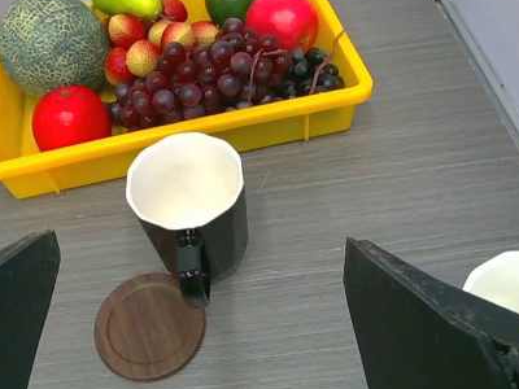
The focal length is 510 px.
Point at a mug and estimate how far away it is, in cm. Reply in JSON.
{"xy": [186, 187], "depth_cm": 37.8}
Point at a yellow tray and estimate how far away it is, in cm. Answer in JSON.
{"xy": [96, 165], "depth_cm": 47.9}
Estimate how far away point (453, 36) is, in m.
0.574
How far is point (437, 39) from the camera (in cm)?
57.6
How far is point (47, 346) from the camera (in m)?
0.410
